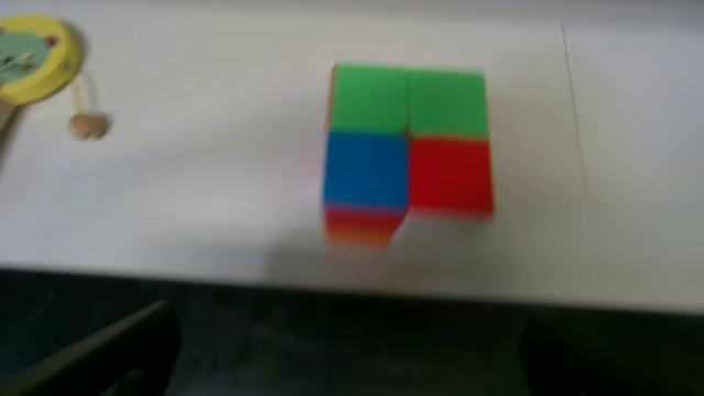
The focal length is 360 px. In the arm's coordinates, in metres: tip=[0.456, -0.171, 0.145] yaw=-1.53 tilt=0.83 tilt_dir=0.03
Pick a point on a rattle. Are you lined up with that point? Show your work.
Rattle: pixel (32, 57)
Where the gripper would land, going straight down: (347, 320)
Gap right in the image: about -0.153 m
Gap up in the image: about 0.111 m
Image right, in the arm's axes = (cos(yaw), sin(yaw)) = (cos(-1.53), sin(-1.53)) = (0.041, -0.999)
Image up, in the arm's axes = (-sin(yaw), cos(yaw)) = (0.999, 0.041)
Move = gap right * image right + gap up * image up = -0.153 * (0.041, -0.999) + 0.111 * (0.999, 0.041) = (0.105, 0.157) m
Target = tip + move = (0.456, -0.171) + (0.105, 0.157) = (0.561, -0.014) m
Distance to move = sqrt(0.105^2 + 0.157^2) = 0.189 m
Lined up (within 0.02 m)? 0.189 >= 0.02, so no
